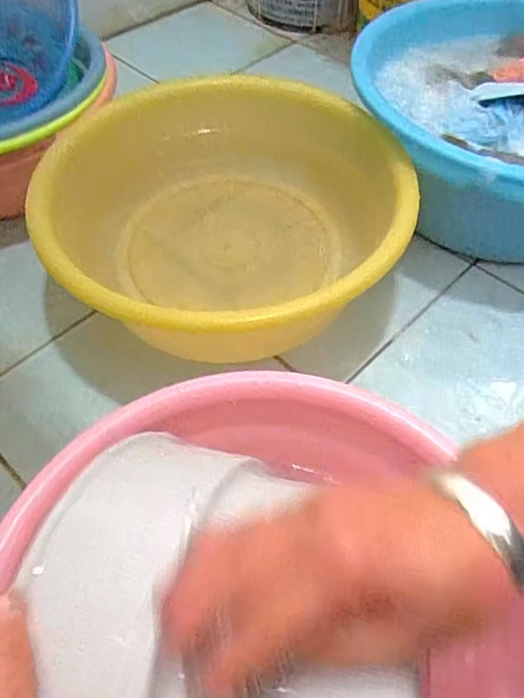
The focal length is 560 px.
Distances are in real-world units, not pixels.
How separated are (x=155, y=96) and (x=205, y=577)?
681mm

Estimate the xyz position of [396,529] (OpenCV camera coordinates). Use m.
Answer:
(0.053, 0.071, 0.220)

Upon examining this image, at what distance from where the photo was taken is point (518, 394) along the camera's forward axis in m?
0.635

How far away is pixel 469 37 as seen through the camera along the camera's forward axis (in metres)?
0.815

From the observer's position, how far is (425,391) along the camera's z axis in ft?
2.113

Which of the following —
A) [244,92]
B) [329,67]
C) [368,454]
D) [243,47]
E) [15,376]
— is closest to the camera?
[368,454]

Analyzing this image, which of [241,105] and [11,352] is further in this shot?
[241,105]

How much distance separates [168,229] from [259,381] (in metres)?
0.316

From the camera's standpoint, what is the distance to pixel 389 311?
0.697 m

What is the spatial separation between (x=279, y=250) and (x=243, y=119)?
20.2 centimetres

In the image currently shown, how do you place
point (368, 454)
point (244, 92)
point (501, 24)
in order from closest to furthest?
point (368, 454) → point (244, 92) → point (501, 24)

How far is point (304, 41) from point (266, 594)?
1203mm

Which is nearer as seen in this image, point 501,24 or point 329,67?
point 501,24

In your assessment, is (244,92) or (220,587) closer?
(220,587)

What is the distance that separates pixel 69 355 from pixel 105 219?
0.193 m

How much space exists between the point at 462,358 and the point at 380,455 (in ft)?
0.805

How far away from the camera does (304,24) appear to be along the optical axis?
3.688 feet

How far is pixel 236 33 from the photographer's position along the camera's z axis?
1231 mm

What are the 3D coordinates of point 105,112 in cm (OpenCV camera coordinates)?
(-21.3, -32.3, 76.4)

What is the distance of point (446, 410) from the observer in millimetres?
629

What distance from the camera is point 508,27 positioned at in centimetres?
82.4

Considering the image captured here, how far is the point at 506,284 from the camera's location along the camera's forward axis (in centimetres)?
73.4

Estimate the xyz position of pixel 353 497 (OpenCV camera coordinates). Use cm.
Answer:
(3.8, 6.1, 22.9)
